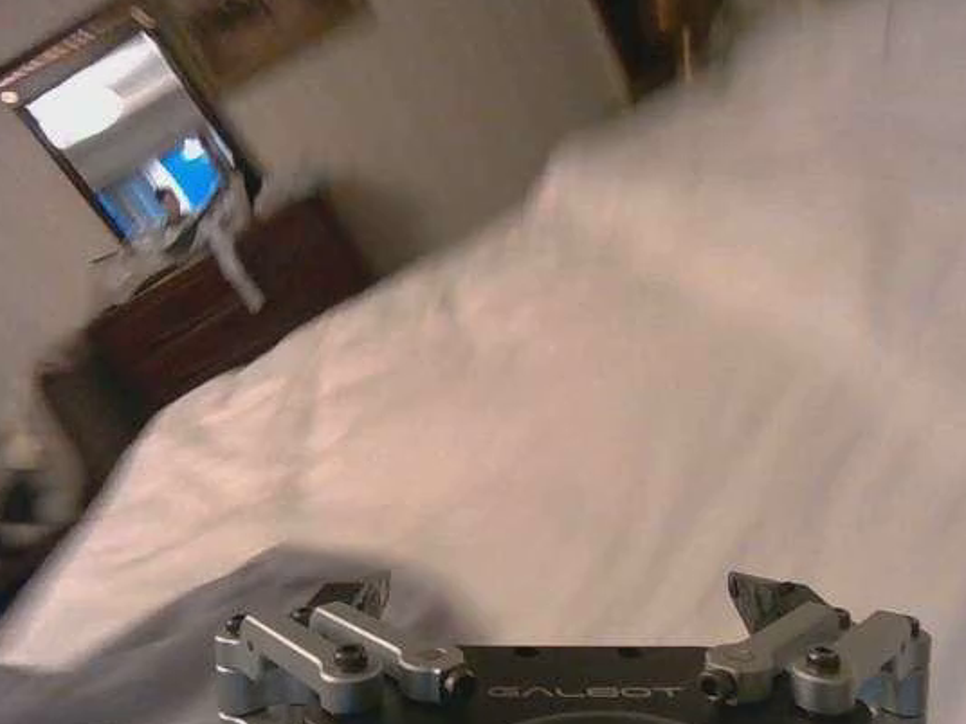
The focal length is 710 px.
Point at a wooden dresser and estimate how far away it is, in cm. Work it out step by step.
Position in the image: (184, 328)
Edges: (109, 371), (349, 237)
Size in pixels = sqrt((349 - 109)**2 + (371 - 237)**2) = 275 px
Real size ~ 119.7 cm
Depth = focal length * real size / size in pixels = 710 * 119.7 / 275 = 309.0 cm
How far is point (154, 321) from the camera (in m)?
3.03
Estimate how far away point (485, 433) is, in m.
0.75
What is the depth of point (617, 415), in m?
0.64
